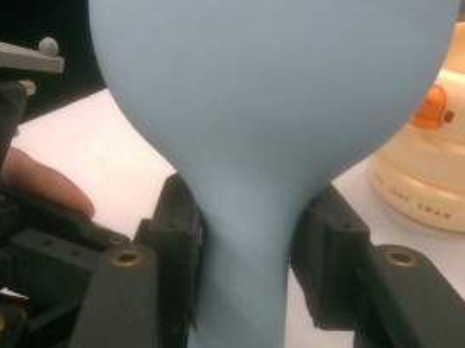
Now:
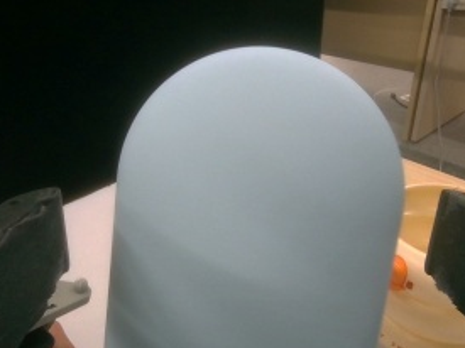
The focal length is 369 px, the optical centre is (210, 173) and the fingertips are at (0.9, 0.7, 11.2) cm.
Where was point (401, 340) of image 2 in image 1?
[414, 191]
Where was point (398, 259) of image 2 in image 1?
[438, 89]
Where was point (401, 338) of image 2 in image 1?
[413, 189]
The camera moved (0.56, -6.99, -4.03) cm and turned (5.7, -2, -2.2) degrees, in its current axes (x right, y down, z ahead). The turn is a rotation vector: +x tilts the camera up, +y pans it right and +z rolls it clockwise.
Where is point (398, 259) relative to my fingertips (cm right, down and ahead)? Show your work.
Same point in image 1: (438, 89)
Lens distortion: small
With the camera's turn undone = (438, 89) rotated by (-5.7, 2, 2.2) degrees = (455, 134)
Disparity in y = 134 − 259 = -125 px
Pixels from centre = 134 − 173 = -39 px
Depth = (focal length × move down − pixels from centre × move ahead) ÷ disparity = (369 × (-6.99) − (-39) × (-4.03)) ÷ (-125) = (-2579.31 − 157.17) ÷ (-125) = -2736.48 ÷ (-125) = 21.9 cm
Right of the camera = (x − centre x) × depth ÷ focal length = (398 − 210) × 21.9 ÷ 369 = 11.2 cm
Down from the camera = (y − centre y) × depth ÷ focal length = (259 − 173) × 21.9 ÷ 369 = 5.1 cm
From the fingertips = (right, down, depth) − fingertips = (11.2, 5.1, 21.9) − (0.9, 0.7, 11.2) = (10.3, 4.4, 10.7) cm
Would the fingertips close on that exact spot? no
